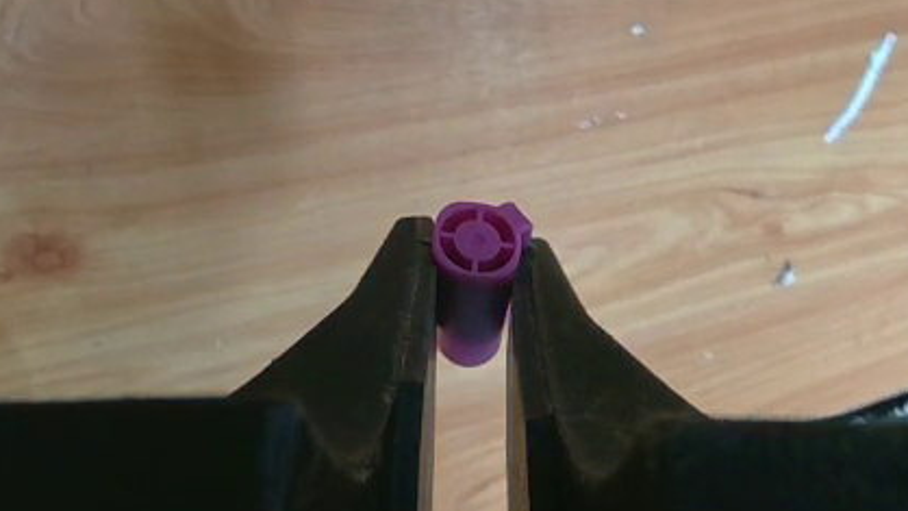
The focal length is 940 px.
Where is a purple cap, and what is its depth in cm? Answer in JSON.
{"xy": [478, 240], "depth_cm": 12.8}
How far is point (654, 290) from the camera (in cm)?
25.4
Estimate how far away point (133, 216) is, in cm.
20.1
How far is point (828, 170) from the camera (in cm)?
26.0
